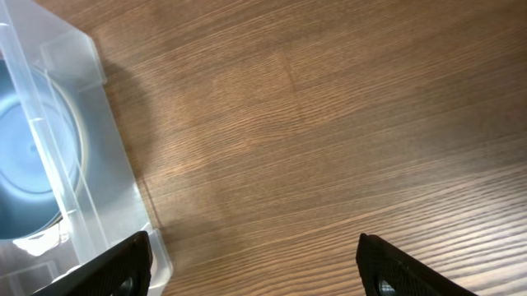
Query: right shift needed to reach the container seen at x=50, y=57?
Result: nope
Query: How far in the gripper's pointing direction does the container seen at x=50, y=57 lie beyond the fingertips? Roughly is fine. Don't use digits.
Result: two hundred five millimetres
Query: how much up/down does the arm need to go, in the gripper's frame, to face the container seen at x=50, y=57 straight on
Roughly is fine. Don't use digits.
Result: up: forty-three millimetres
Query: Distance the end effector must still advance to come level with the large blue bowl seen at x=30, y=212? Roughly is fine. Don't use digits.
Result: one hundred ninety millimetres
